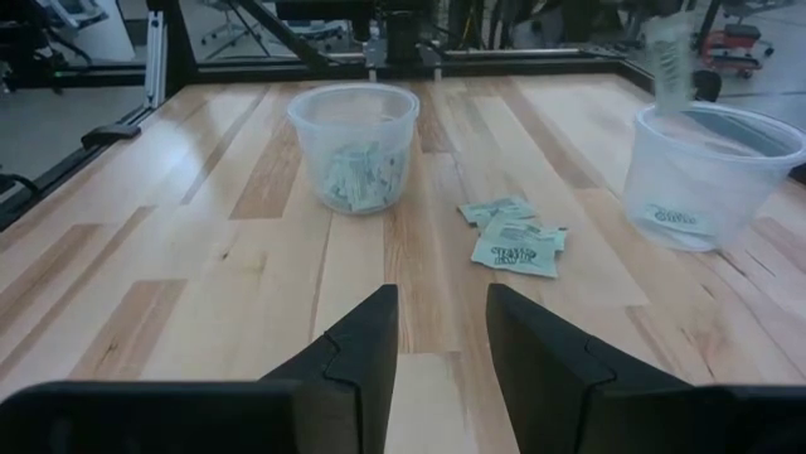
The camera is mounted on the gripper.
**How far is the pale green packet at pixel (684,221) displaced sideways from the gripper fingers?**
right 7.8 inches

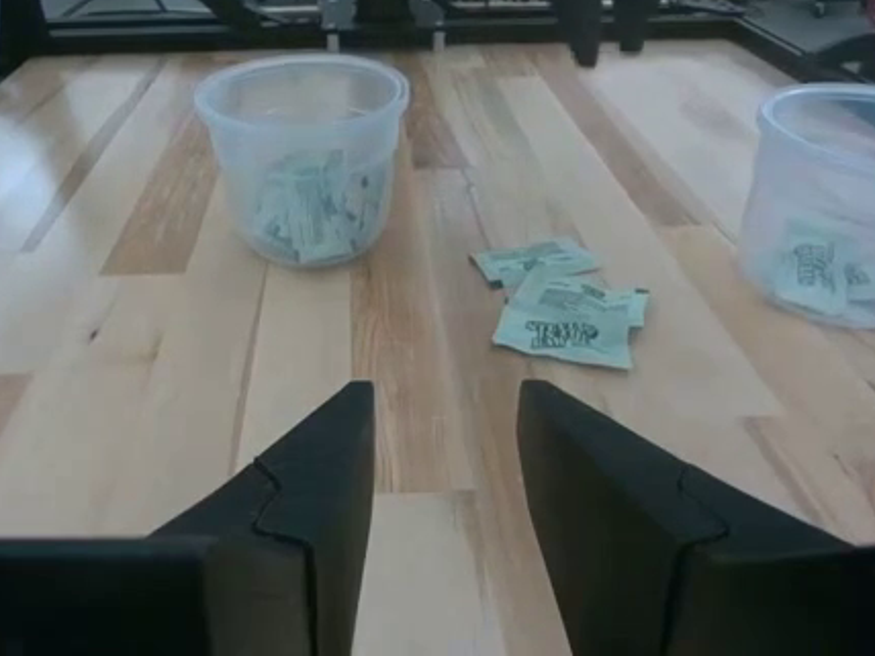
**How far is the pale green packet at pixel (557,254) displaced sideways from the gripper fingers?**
right 3.3 inches

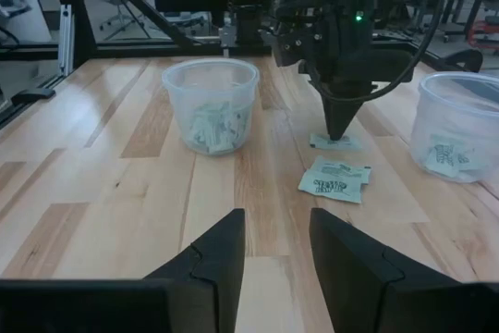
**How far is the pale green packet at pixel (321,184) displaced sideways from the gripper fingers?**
right 2.4 inches

